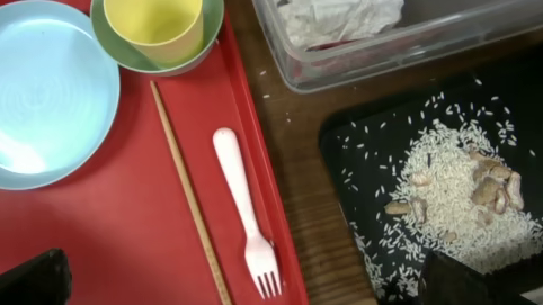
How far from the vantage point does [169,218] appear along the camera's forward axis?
33.5 centimetres

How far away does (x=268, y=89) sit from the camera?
1.163 ft

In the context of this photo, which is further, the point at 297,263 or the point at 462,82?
the point at 462,82

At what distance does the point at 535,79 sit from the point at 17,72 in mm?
506

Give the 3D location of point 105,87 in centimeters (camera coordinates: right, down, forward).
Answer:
(-16.2, -6.3, 34.1)

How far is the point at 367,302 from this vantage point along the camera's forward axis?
33.8cm

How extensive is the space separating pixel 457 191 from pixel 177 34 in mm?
291

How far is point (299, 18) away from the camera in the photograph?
1.071 ft

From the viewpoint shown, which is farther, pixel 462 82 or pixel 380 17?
pixel 462 82

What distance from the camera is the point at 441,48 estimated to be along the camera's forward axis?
35.1 cm

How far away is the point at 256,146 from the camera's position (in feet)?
1.090

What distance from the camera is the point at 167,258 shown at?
1.088 feet

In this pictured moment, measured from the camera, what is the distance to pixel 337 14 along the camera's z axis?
1.060 feet

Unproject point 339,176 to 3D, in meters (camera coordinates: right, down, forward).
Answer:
(0.062, 0.022, 0.347)

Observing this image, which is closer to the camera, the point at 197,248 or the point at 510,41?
the point at 197,248

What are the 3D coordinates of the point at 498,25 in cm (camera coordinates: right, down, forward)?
(20.2, -11.4, 33.4)

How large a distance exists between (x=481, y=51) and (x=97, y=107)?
1.233 ft

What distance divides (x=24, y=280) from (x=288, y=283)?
0.279m

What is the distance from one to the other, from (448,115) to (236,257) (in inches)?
9.41

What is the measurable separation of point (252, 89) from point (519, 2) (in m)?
0.220

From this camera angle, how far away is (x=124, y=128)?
34.2cm
